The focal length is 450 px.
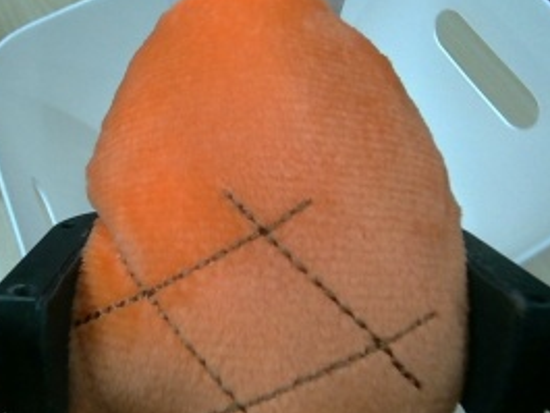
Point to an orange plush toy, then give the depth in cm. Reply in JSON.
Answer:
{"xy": [266, 216], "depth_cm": 6.2}

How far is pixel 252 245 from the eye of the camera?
0.062m

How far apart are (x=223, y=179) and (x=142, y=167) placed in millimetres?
13

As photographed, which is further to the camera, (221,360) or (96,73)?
(96,73)

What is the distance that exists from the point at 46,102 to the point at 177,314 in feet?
0.689

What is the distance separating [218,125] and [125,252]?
0.078 ft

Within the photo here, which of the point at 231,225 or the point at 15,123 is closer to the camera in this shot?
the point at 231,225

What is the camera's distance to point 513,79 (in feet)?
1.316

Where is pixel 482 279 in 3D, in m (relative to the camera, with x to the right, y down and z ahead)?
(0.033, 0.012, 0.077)

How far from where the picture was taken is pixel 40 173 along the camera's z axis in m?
0.225

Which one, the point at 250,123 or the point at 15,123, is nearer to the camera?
the point at 250,123

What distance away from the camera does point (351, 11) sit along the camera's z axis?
31.0 centimetres

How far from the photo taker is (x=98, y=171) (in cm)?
7.0

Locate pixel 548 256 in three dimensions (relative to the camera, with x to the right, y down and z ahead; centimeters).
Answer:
(19.0, 3.5, 34.7)

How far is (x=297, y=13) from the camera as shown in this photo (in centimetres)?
7.0

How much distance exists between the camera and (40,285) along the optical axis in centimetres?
6.4

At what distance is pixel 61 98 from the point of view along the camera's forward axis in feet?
0.767
